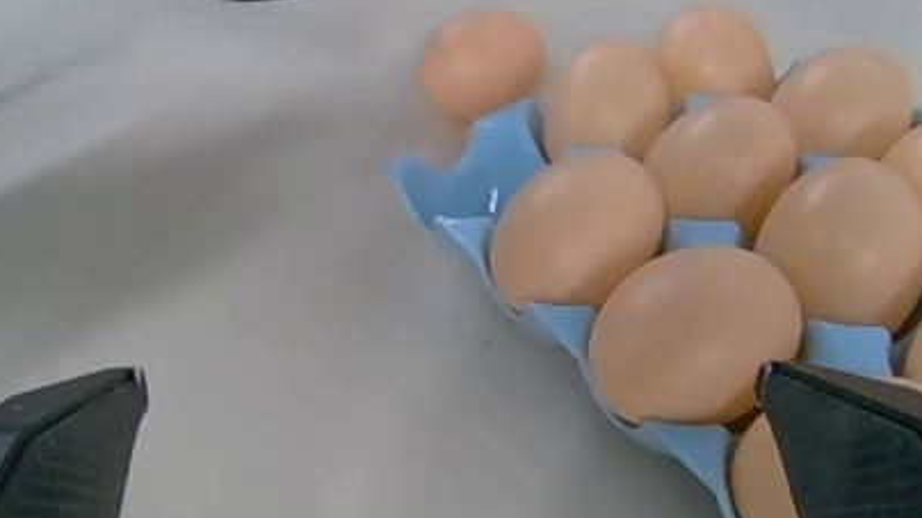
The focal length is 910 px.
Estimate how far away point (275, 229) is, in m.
0.31
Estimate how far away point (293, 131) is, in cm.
34.7
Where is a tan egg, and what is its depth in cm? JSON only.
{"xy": [685, 334], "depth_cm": 19.2}
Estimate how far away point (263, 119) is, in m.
0.35
